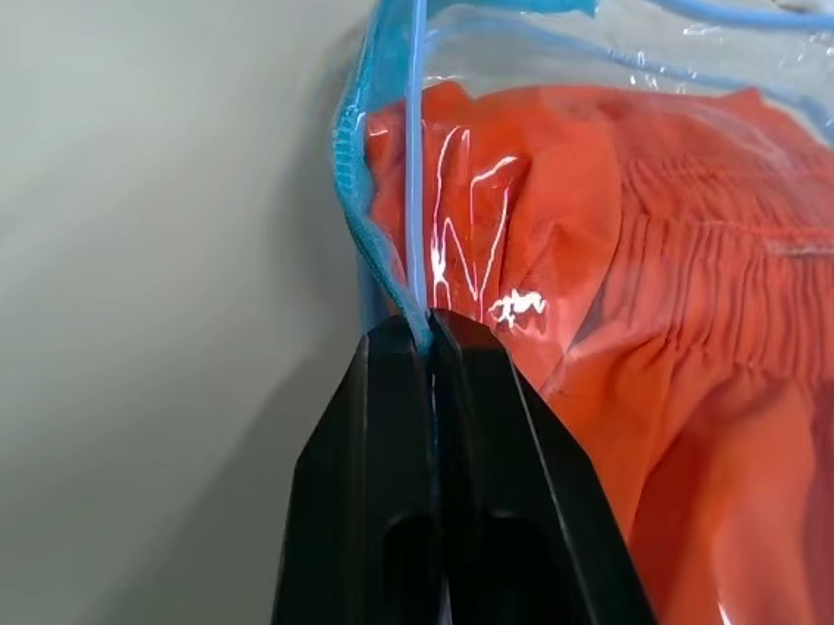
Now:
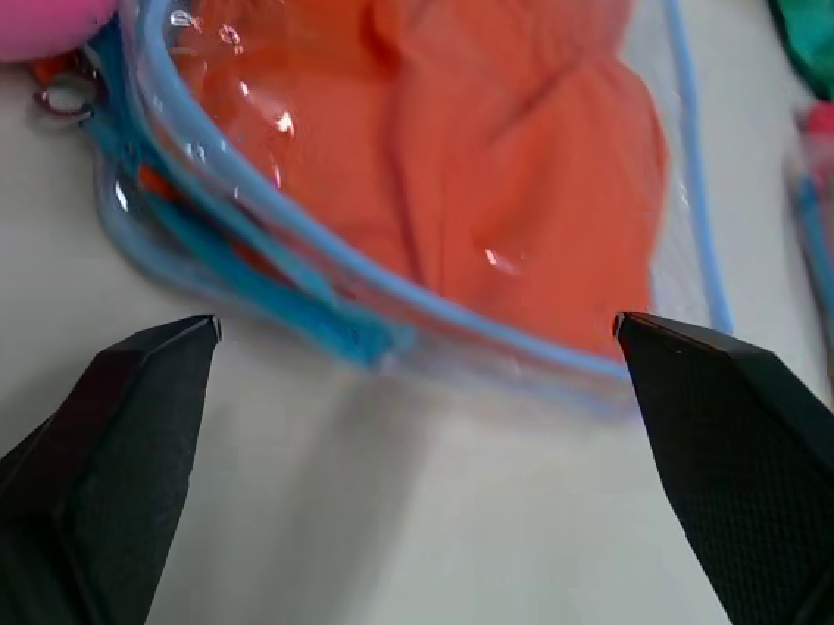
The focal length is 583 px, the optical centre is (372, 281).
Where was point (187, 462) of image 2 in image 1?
on the gripper
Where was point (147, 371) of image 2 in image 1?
on the gripper
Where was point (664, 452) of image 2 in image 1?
on the gripper
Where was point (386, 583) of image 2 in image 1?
out of view
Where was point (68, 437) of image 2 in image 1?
on the gripper
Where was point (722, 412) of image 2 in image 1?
on the gripper
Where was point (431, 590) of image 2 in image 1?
out of view
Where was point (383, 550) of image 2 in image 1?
out of view
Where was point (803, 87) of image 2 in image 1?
out of view
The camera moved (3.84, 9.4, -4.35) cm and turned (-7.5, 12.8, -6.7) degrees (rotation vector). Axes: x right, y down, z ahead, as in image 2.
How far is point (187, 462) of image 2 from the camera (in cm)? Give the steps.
In image 1: it moves with the camera, so can't triangulate
Estimated depth ≈ 8.6 cm
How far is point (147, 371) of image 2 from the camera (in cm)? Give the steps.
In image 1: it moves with the camera, so can't triangulate
Estimated depth ≈ 7.2 cm
